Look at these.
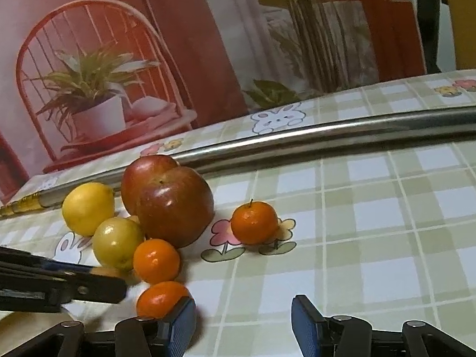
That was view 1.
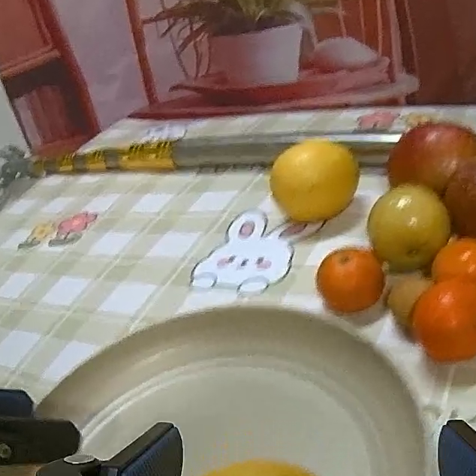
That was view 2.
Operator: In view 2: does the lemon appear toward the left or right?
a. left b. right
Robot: b
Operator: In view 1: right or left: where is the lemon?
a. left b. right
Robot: a
